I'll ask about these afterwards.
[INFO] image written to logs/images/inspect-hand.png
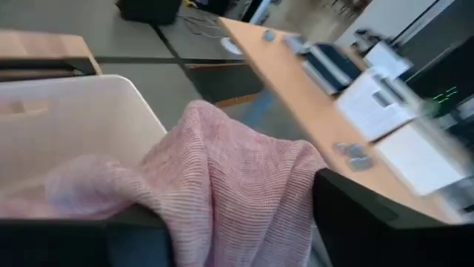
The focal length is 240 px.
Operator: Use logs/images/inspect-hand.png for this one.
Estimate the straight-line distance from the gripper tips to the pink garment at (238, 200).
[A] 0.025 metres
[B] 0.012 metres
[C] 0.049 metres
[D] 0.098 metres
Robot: [A]
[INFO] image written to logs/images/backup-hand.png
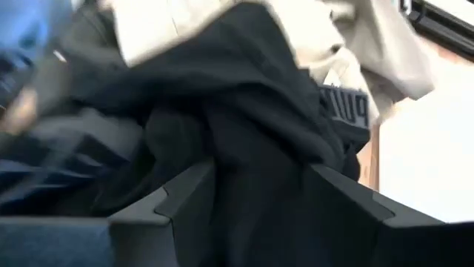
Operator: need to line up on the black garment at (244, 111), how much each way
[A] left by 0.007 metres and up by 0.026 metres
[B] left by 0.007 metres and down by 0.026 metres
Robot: [A]
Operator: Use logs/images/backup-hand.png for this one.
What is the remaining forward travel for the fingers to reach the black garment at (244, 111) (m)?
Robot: 0.013 metres
